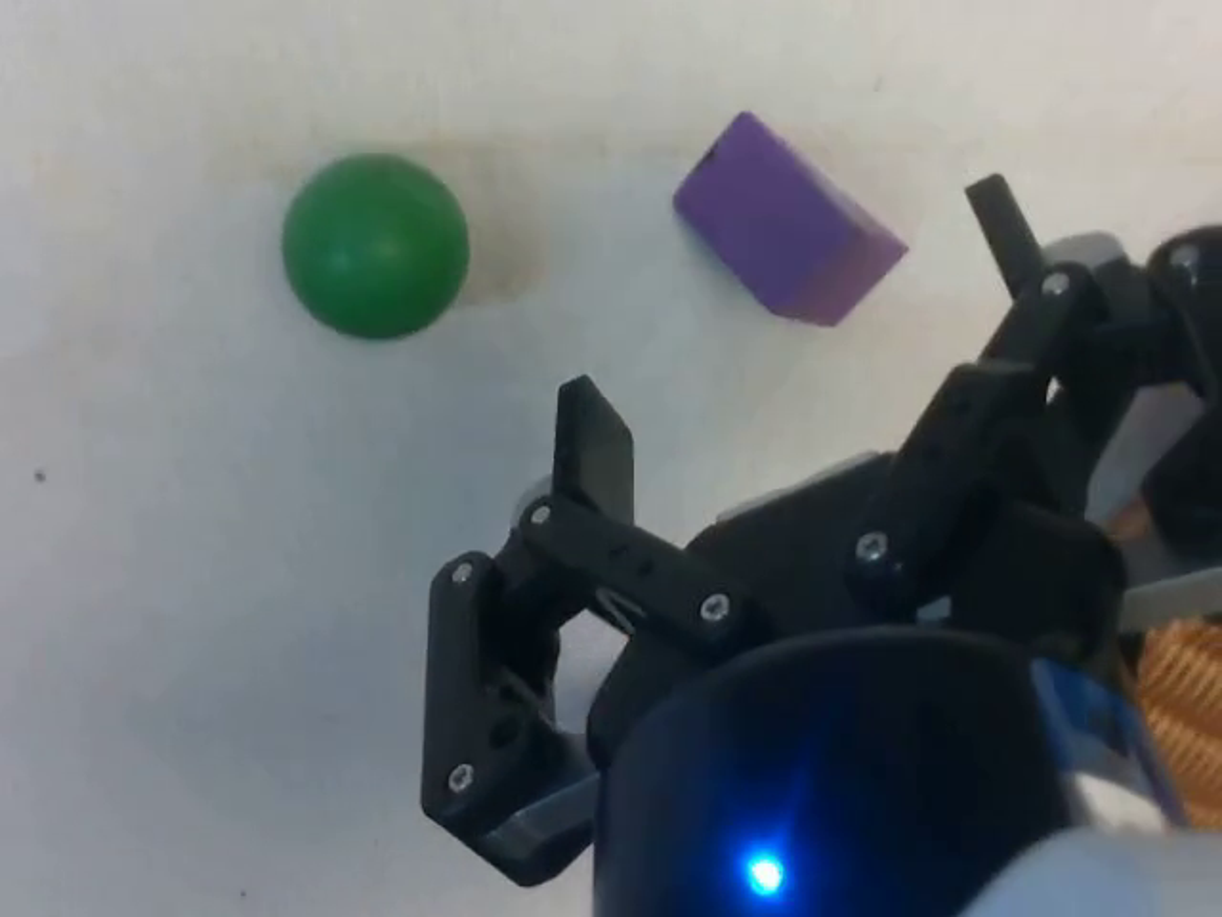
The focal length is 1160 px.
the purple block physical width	3.1 cm
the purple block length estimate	5.5 cm
